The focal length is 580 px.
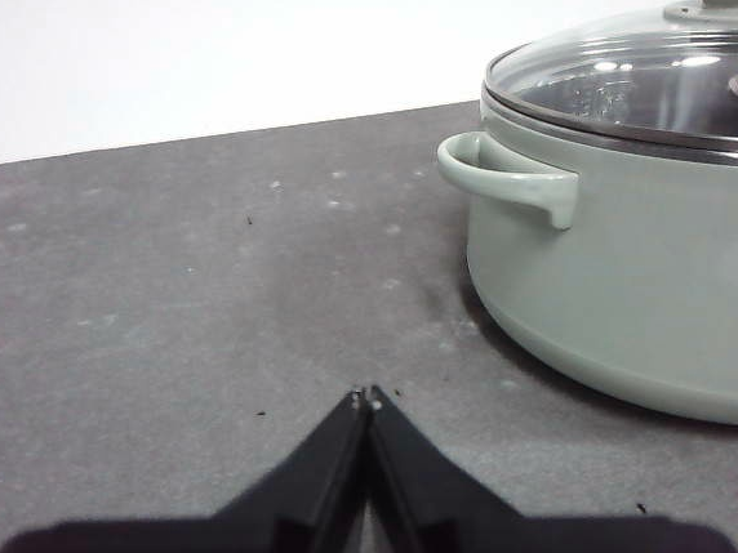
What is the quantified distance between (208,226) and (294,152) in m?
0.19

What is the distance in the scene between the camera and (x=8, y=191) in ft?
2.06

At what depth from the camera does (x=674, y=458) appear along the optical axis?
0.26 metres

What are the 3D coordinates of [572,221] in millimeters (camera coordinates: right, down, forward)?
(84, -23, 244)

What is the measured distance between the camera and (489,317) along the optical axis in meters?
0.36

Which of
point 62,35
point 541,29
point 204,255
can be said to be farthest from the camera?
point 541,29

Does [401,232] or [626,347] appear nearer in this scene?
[626,347]

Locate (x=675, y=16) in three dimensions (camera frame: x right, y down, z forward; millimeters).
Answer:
(146, -124, 284)

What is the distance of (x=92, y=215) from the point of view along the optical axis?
0.55 m

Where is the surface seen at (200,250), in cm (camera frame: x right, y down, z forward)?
(-13.5, -2.1, 46.9)

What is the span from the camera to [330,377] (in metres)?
0.32

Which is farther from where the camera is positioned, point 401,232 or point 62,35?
point 62,35

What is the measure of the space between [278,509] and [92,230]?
1.646ft

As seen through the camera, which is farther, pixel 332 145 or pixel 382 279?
pixel 332 145

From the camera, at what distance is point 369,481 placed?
0.11m

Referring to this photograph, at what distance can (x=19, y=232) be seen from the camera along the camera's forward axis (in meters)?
0.53

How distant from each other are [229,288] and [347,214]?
0.14m

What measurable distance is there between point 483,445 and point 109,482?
17.4 cm

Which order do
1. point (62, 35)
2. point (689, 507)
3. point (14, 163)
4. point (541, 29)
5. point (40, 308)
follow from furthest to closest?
point (541, 29), point (14, 163), point (62, 35), point (40, 308), point (689, 507)

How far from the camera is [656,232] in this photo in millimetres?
223

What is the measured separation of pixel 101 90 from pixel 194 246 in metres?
0.36

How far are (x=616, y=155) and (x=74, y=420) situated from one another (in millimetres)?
288

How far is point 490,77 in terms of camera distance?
0.31 m
